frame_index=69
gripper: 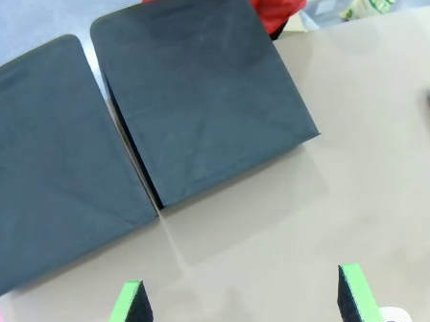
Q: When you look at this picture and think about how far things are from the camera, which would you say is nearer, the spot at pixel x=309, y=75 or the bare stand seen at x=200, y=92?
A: It looks like the bare stand seen at x=200, y=92 is nearer.
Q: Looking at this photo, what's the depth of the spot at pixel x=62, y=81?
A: It's 378 mm away.
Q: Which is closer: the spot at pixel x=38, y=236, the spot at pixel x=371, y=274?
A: Closer: the spot at pixel x=38, y=236
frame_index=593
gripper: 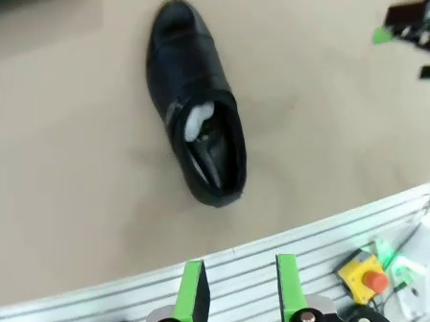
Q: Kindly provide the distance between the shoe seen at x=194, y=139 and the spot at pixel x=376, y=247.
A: Roughly 481 mm in a straight line.
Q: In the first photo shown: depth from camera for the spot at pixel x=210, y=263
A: It's 410 mm away.
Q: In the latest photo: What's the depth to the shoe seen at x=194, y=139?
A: It's about 391 mm away.
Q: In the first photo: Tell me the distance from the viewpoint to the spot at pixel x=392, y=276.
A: It's 413 mm away.
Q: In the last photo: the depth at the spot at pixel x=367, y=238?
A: 650 mm, roughly.
